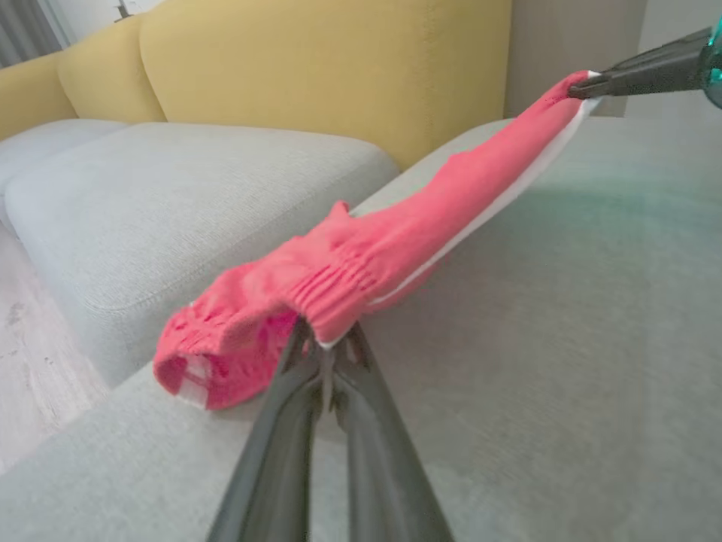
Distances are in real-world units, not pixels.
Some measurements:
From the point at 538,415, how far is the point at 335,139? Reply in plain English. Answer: Measured point to point, the point at 538,415 and the point at 335,139 are 63.2 cm apart.
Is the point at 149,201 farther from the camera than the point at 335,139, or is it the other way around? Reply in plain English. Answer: Between the point at 149,201 and the point at 335,139, the more distant from the lens is the point at 335,139.
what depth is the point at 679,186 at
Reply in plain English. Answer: In this image, the depth of the point at 679,186 is roughly 33.4 cm.
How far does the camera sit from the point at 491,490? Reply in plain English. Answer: The estimated depth of the point at 491,490 from the camera is 15.6 cm.
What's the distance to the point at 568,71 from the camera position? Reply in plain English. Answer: Seen from the camera, the point at 568,71 lies at a depth of 77.0 cm.
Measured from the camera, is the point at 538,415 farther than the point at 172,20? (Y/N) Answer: N
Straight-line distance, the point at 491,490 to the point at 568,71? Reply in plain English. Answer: The estimated distance from the point at 568,71 to the point at 491,490 is 86.0 cm.
